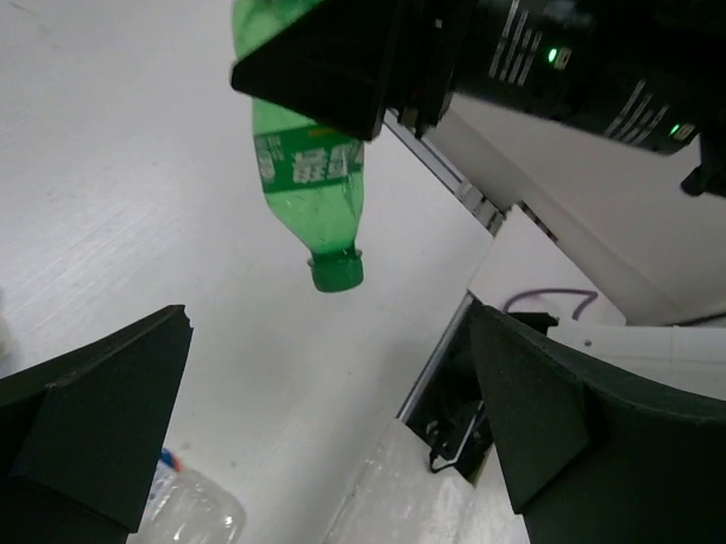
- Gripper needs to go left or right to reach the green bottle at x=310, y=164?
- left
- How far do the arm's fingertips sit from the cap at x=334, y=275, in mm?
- 111 mm
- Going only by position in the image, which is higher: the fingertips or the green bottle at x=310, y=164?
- the green bottle at x=310, y=164
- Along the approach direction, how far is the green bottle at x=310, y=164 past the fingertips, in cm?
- 10.2 cm
